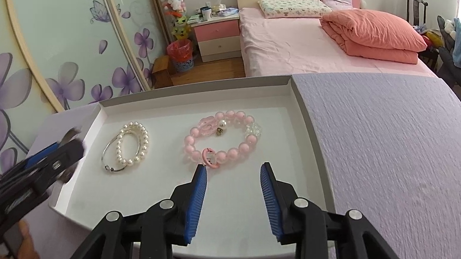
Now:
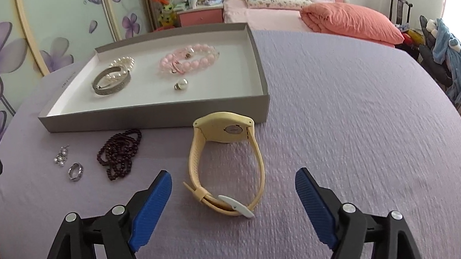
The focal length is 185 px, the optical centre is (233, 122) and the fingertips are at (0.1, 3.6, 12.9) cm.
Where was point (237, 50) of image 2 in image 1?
[280, 116]
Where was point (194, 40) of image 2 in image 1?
[224, 99]
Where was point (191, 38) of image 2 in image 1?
[220, 96]
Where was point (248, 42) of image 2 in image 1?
[294, 104]
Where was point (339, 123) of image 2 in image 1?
[394, 229]
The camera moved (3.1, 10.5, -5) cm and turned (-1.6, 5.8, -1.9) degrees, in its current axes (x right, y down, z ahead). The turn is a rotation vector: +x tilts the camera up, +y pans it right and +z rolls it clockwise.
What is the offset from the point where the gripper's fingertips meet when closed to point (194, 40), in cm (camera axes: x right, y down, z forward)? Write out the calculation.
Match in image 1: (224, 99)
Lens distortion: too large to triangulate
Depth ~ 30.2 cm
Right of the camera ~ -7.0 cm
Down from the camera ~ -14.5 cm
From the fingertips = (right, down, depth) - fingertips = (-7.0, -14.5, 30.2) - (0.1, 3.6, 12.9) = (-7.1, -18.1, 17.3) cm
Would closing now pinch that exact spot? no
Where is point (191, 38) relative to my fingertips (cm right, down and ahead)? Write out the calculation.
Match in image 1: (220, 96)
Lens distortion: too large to triangulate
Depth ~ 30.1 cm
Right of the camera ~ -7.6 cm
Down from the camera ~ -14.9 cm
From the fingertips = (right, down, depth) - fingertips = (-7.6, -14.9, 30.1) - (0.1, 3.6, 12.9) = (-7.7, -18.5, 17.2) cm
Would closing now pinch that exact spot? no
